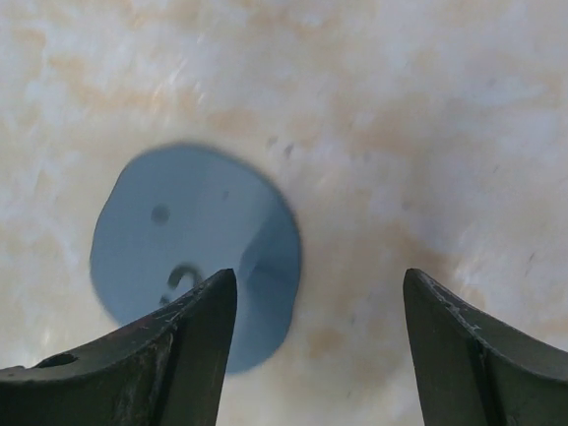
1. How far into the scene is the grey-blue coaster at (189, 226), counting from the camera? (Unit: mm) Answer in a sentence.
Measured from the camera, the grey-blue coaster at (189, 226) is 167 millimetres away.
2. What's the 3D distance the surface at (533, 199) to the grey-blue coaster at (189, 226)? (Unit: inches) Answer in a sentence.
The straight-line distance between the surface at (533, 199) and the grey-blue coaster at (189, 226) is 5.0 inches.
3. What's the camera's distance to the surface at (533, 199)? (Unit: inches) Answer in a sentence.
From where the picture was taken, the surface at (533, 199) is about 5.5 inches away.
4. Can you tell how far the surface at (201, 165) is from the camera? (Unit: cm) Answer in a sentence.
Seen from the camera, the surface at (201, 165) lies at a depth of 16.3 centimetres.
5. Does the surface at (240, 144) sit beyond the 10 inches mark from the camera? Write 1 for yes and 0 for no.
0
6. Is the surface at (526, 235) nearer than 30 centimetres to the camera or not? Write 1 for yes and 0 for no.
1
